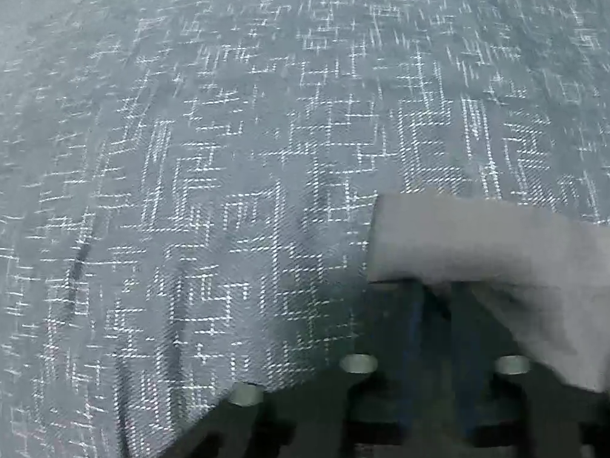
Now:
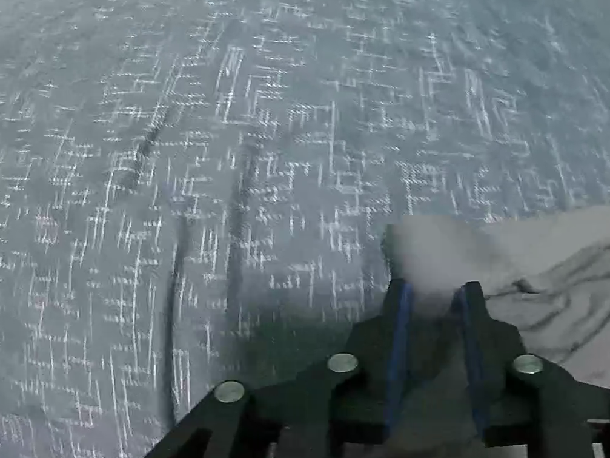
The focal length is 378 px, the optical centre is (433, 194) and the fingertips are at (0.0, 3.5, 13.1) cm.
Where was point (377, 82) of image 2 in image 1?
[339, 141]
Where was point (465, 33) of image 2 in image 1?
[464, 44]
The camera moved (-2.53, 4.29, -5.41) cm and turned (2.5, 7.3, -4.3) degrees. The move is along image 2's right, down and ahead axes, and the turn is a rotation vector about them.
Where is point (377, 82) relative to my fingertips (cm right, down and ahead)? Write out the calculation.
In image 1: (339, 141)
Lens distortion: small
Corrected for the turn = (339, 141) rotated by (-2.5, -7.3, 4.3) degrees = (290, 147)
Parallax in x = 290 - 377 = -87 px
Pixels from centre = 290 - 433 = -143 px
Depth = (focal length * move right - pixels from centre * move ahead) / parallax = (378 * (-2.53) - (-143) * (-5.41)) / (-87) = (-956.34 - 773.63) / (-87) = -1729.97 / (-87) = 19.9 cm
Right of the camera ≈ -3.0 cm
Down from the camera ≈ -6.1 cm
From the fingertips = (right, down, depth) - fingertips = (-3.0, -6.1, 19.9) - (0.0, 3.5, 13.1) = (-3.0, -9.6, 6.8) cm
Would the fingertips close on that exact spot? no
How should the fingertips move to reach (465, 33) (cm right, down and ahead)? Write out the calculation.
In image 1: (464, 44)
Lens distortion: small
Corrected for the turn = (464, 44) rotated by (-2.5, -7.3, 4.3) degrees = (426, 64)
Parallax in x = 426 - 465 = -39 px
Pixels from centre = 426 - 433 = -7 px
Depth = (focal length * move right - pixels from centre * move ahead) / parallax = (378 * (-2.53) - (-7) * (-5.41)) / (-39) = (-956.34 - 37.87) / (-39) = -994.21 / (-39) = 25.5 cm
Right of the camera ≈ 2.3 cm
Down from the camera ≈ -11.7 cm
From the fingertips = (right, down, depth) - fingertips = (2.3, -11.7, 25.5) - (0.0, 3.5, 13.1) = (2.3, -15.2, 12.4) cm
Would the fingertips close on that exact spot? no
